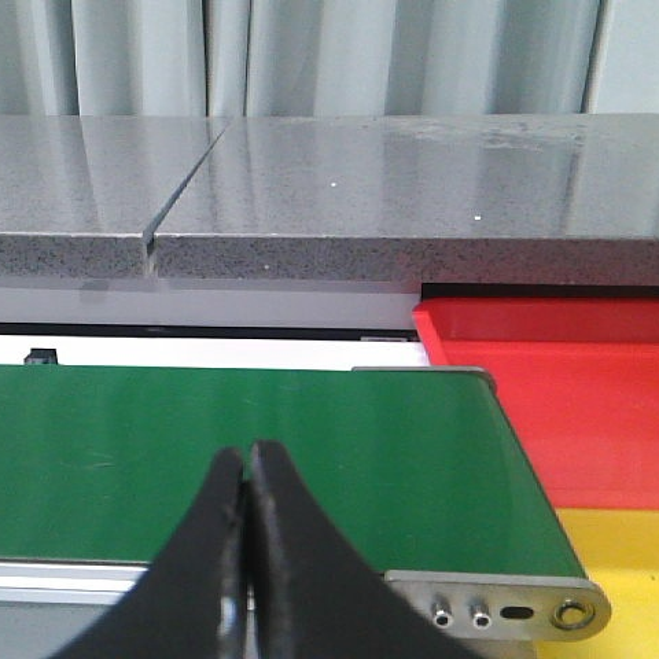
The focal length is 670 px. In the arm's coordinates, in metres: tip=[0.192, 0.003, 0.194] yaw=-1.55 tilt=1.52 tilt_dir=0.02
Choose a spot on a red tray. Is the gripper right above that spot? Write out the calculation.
Red tray: pixel (589, 398)
Where the gripper would land: below the picture
Gap right in the picture ~ 0.237 m
Gap up in the picture ~ 0.330 m
Picture right, in the arm's axes = (cos(yaw), sin(yaw)) = (cos(-1.55), sin(-1.55)) = (0.021, -1.000)
Picture up, in the arm's axes = (-sin(yaw), cos(yaw)) = (1.000, 0.021)
Move = gap right * picture right + gap up * picture up = 0.237 * (0.021, -1.000) + 0.330 * (1.000, 0.021) = (0.335, -0.230) m
Target = tip + move = (0.192, 0.003) + (0.335, -0.230) = (0.527, -0.227) m
Length of the move = sqrt(0.335**2 + (-0.230)**2) = 0.406 m
Lined up (within 0.02 m)? 0.406 >= 0.02, so no
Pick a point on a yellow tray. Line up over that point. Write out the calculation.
Yellow tray: pixel (633, 582)
Where the gripper would land: below the picture
Gap right in the picture ~ 0.180 m
Gap up in the picture ~ 0.161 m
Picture right, in the arm's axes = (cos(yaw), sin(yaw)) = (cos(-1.55), sin(-1.55)) = (0.021, -1.000)
Picture up, in the arm's axes = (-sin(yaw), cos(yaw)) = (1.000, 0.021)
Move = gap right * picture right + gap up * picture up = 0.180 * (0.021, -1.000) + 0.161 * (1.000, 0.021) = (0.165, -0.177) m
Target = tip + move = (0.192, 0.003) + (0.165, -0.177) = (0.357, -0.174) m
Length of the move = sqrt(0.165**2 + (-0.177)**2) = 0.242 m
Lined up already (within 0.02 m)? 0.242 >= 0.02, so no
